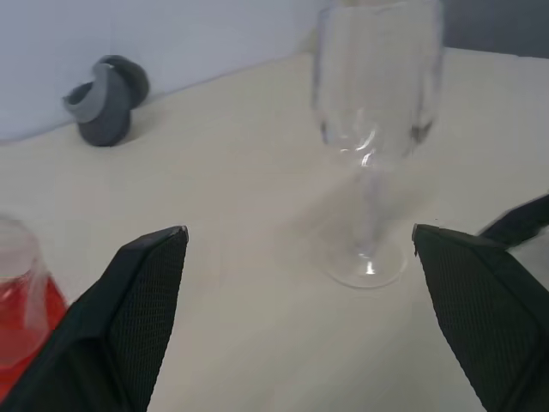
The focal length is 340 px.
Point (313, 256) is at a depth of 27.5 cm.
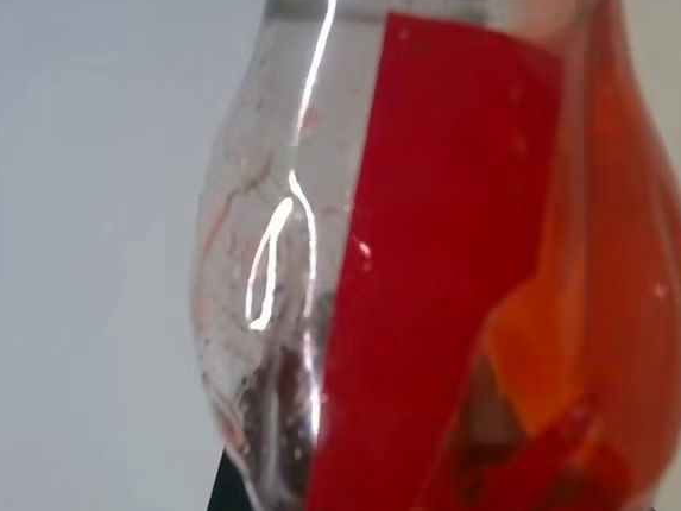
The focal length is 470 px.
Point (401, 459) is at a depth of 7.0 cm.
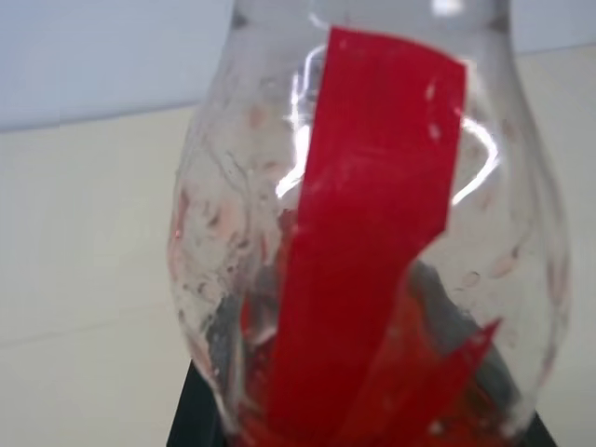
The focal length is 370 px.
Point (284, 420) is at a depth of 5.0 cm.
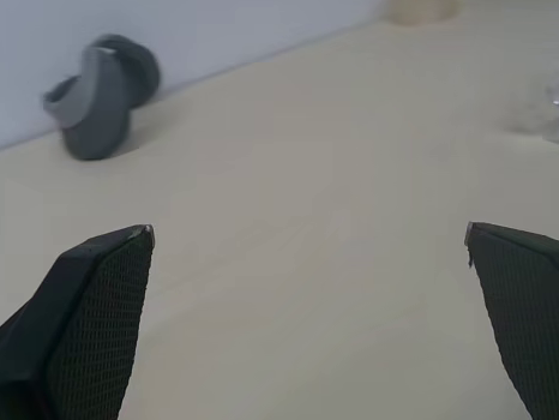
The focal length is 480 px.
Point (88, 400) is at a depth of 6.8 cm.
